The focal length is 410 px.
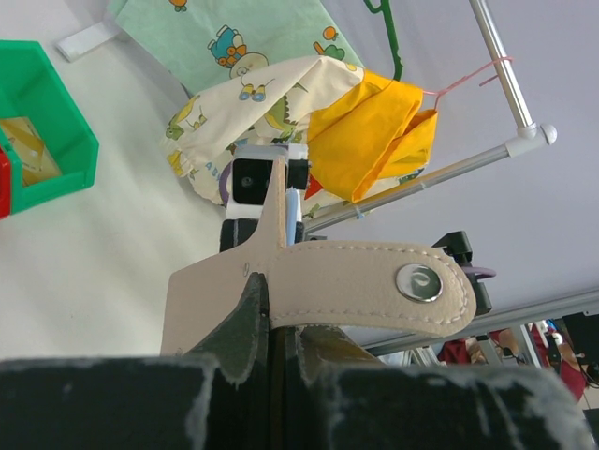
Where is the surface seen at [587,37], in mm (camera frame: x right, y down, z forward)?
(474, -310, 681)

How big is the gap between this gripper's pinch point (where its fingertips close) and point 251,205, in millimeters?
167

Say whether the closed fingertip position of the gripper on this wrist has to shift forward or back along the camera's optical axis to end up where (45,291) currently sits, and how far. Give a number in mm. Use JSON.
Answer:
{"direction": "forward", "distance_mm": 313}

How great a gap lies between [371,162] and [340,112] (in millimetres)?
83

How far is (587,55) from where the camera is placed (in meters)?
0.690

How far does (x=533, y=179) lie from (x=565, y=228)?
117mm

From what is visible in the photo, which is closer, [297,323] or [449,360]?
[297,323]

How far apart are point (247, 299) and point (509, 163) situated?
0.806m

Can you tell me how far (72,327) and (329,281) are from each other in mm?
485

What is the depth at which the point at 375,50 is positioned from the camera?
0.764 m

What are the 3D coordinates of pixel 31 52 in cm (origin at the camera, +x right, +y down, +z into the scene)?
(-32.4, -20.8, 47.4)

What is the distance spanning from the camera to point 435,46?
732 millimetres

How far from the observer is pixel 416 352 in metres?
1.460

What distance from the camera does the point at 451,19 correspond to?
70.8cm

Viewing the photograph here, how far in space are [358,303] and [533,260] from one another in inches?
34.78

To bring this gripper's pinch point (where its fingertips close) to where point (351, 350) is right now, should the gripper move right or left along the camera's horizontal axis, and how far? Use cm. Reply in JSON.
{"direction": "right", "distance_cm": 1.8}

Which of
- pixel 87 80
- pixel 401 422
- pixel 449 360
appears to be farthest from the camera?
pixel 449 360

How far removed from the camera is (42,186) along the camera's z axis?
45.9 cm

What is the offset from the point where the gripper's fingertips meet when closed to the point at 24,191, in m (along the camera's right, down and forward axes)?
(-0.299, -0.056, 0.289)

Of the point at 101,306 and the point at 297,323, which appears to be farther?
the point at 101,306

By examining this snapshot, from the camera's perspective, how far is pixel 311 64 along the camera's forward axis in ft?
1.577

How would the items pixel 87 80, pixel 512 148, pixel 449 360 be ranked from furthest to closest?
pixel 449 360
pixel 87 80
pixel 512 148

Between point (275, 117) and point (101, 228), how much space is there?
28.7 centimetres

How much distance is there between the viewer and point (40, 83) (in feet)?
1.624

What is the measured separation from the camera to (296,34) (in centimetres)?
65.3

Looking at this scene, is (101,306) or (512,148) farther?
(512,148)

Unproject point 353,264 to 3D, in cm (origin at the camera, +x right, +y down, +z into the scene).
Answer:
(1.2, 0.9, 9.3)
